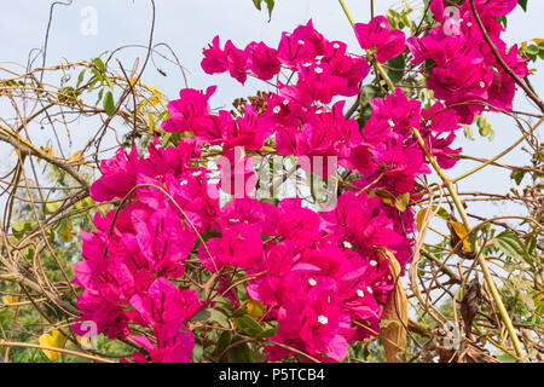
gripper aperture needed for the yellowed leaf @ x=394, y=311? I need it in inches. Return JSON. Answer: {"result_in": 0.8}
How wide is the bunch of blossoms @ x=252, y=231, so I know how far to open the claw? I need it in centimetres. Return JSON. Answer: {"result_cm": 29.0}
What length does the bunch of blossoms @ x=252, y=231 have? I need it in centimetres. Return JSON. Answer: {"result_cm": 40.7}
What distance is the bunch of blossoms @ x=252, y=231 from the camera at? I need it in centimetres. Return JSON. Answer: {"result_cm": 76.8}
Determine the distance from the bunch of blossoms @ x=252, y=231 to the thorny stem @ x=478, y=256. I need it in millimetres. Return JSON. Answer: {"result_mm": 220}
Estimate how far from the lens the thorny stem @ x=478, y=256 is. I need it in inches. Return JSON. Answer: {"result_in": 32.0}
